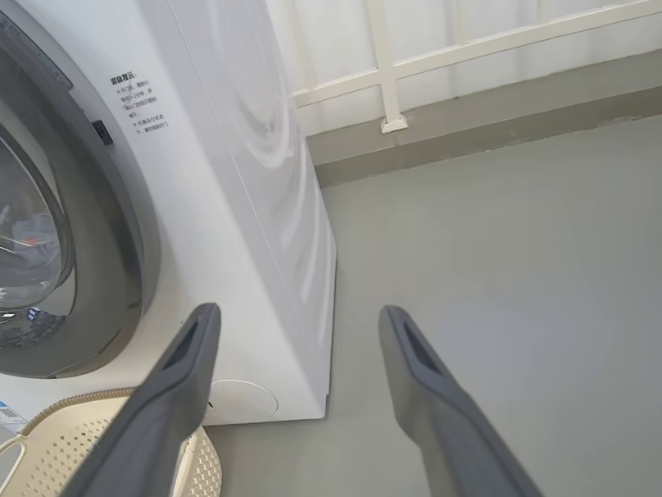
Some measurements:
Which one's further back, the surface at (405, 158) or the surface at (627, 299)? The surface at (405, 158) is the more distant one.
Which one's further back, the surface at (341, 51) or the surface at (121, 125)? The surface at (341, 51) is the more distant one.
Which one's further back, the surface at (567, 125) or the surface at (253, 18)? The surface at (567, 125) is the more distant one.
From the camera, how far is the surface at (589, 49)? That's 43.3 inches.
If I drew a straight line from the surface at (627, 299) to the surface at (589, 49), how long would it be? Around 32.6 inches.
